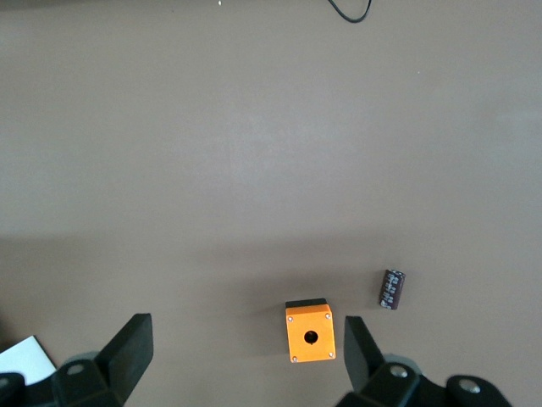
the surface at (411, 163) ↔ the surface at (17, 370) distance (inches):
28.9
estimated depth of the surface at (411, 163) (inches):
21.9
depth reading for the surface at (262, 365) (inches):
22.9
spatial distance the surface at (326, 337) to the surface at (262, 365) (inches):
5.8
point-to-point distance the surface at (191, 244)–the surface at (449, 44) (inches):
21.7
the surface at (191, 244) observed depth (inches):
22.5
